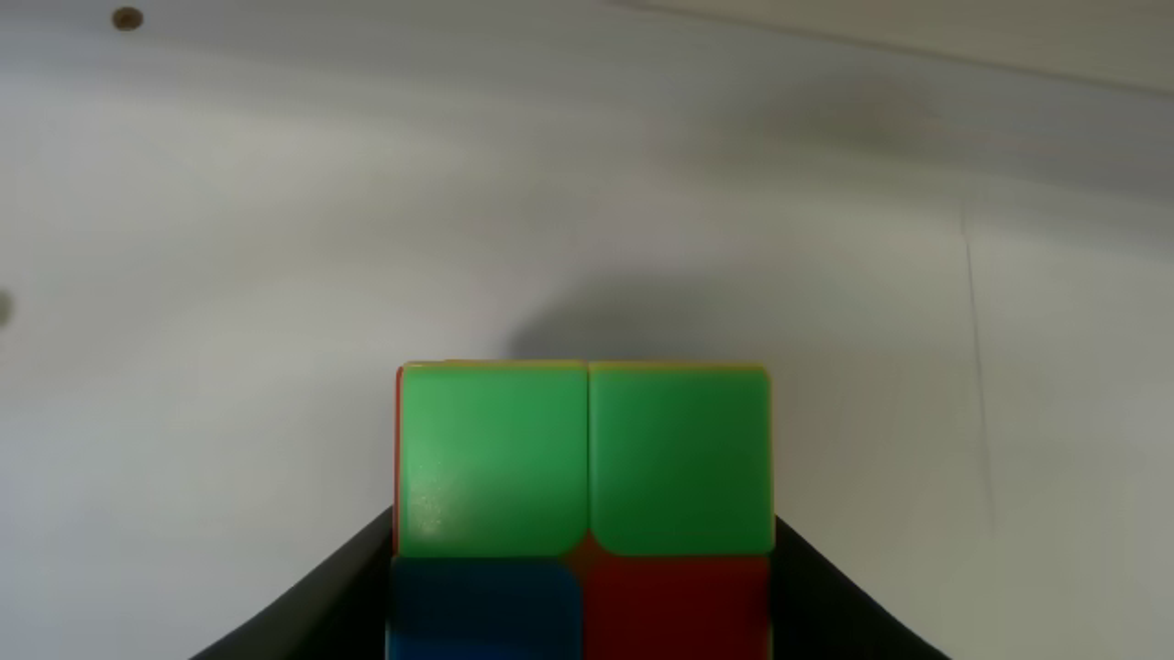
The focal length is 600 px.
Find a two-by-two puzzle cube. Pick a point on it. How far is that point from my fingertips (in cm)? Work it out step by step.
Where the fingertips would meet: at (585, 520), depth ≈ 9.9 cm
Two-by-two puzzle cube: at (584, 503), depth ≈ 8.5 cm
Ahead = object depth − fingertip depth = 8.5 − 9.9 = -1.4 cm
Right of the fingertips ≈ 0.0 cm
Down from the fingertips ≈ -0.7 cm
Total distance = √(ahead² + right² + down²) = √((-1.4)² + 0.0² + (-0.7)²) = 1.6 cm
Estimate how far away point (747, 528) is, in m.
0.085
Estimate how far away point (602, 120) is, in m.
0.191
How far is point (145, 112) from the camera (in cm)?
17.3
